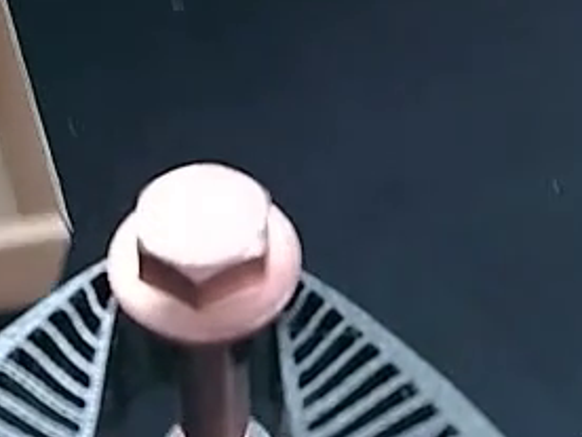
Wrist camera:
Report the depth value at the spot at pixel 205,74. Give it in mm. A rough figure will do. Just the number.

401

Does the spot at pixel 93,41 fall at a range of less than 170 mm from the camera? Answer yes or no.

No

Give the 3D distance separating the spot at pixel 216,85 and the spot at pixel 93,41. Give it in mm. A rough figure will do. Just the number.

54

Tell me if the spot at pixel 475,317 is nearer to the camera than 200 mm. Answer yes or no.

No

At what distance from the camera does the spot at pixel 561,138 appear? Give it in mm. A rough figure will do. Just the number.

451

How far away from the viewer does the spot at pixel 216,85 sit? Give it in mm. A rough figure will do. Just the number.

399

